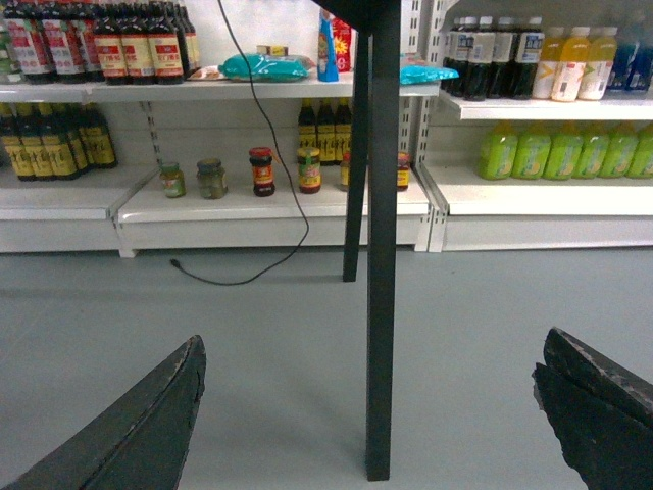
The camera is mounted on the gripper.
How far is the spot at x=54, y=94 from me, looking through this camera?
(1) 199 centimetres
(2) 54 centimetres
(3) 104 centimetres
(3) 104 centimetres
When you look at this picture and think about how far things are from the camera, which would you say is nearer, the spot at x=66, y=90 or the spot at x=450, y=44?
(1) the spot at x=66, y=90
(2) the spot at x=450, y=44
(1) the spot at x=66, y=90
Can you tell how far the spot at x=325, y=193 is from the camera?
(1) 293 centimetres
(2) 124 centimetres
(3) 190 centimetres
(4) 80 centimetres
(2) 124 centimetres
